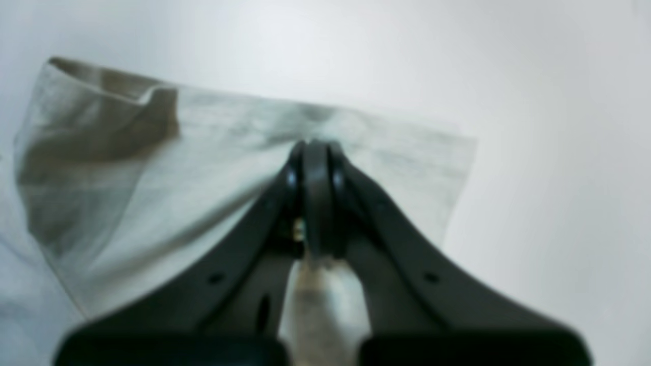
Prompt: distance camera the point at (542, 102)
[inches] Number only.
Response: 4.3

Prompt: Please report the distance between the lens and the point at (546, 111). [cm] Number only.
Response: 11.1

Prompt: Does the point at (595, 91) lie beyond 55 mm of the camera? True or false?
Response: True

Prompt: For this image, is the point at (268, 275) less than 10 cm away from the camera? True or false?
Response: True

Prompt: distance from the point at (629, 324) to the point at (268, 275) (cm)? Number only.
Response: 15.4

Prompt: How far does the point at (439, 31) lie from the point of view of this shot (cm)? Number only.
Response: 10.8

